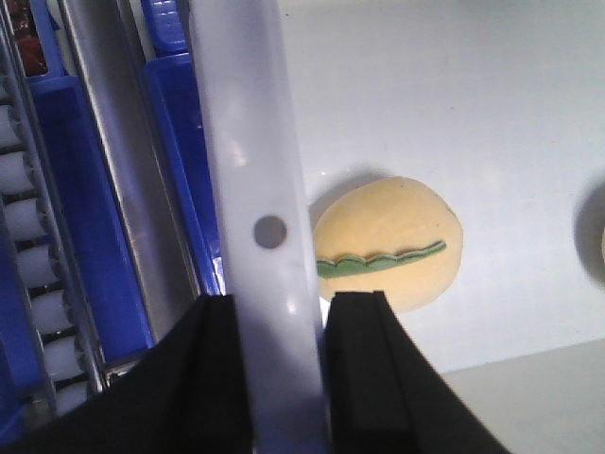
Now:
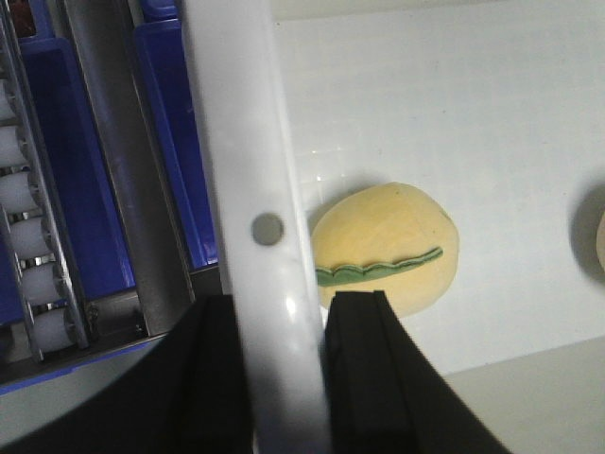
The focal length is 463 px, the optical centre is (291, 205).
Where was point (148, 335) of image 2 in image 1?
hidden
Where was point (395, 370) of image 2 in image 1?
on the gripper
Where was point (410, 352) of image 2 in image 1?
on the gripper
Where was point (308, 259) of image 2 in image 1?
moved
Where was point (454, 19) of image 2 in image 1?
[487, 83]
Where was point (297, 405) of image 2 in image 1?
moved
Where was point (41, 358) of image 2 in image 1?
hidden
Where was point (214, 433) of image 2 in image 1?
on the gripper
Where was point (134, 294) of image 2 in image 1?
hidden
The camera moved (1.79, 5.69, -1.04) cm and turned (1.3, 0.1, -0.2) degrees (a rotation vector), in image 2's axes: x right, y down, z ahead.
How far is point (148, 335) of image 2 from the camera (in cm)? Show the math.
Match in image 1: hidden, so can't triangulate
Depth by eye ≈ 32.5 cm
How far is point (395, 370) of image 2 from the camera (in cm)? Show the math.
Match in image 1: it moves with the camera, so can't triangulate
Depth by eye ≈ 8.0 cm
